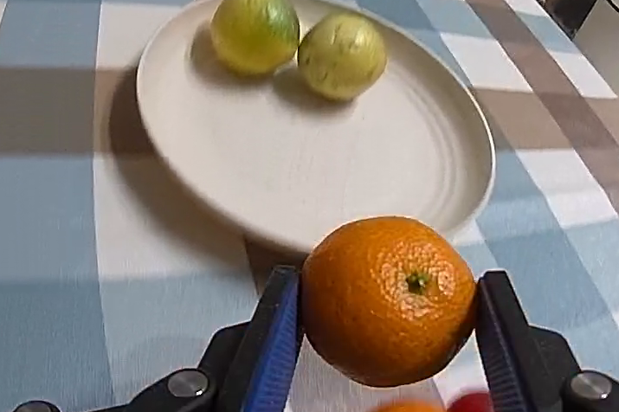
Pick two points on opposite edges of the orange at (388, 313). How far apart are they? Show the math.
Real span ≈ 4.1 cm
Edge pixels: (388, 216), (388, 386)
Span in the image = 386 - 216 = 170 px
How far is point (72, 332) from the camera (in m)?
0.173
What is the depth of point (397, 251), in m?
0.119
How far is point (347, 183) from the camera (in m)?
0.283
